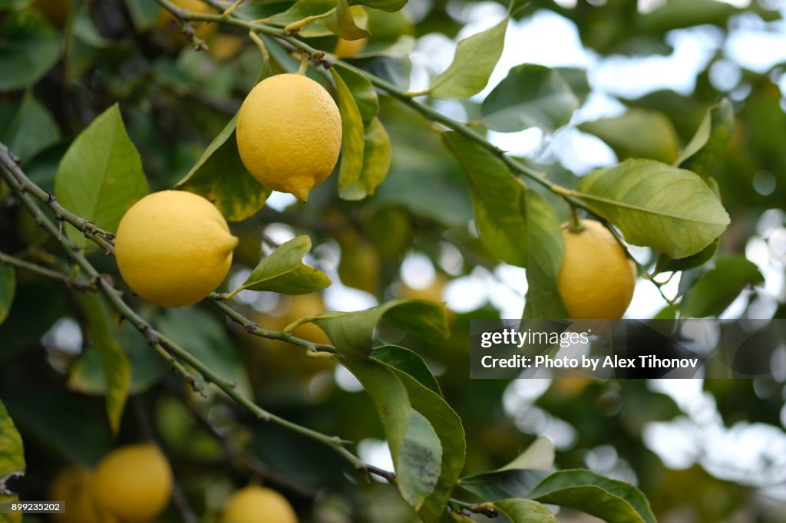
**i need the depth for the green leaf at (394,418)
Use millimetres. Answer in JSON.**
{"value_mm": 685}

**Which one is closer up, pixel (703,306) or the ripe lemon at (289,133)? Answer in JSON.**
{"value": "ripe lemon at (289,133)"}

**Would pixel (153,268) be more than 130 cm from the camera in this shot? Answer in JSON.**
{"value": false}

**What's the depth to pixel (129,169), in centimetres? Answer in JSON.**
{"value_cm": 83.3}

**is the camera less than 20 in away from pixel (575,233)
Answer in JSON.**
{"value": false}

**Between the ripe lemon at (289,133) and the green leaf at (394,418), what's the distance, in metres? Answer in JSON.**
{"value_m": 0.183}

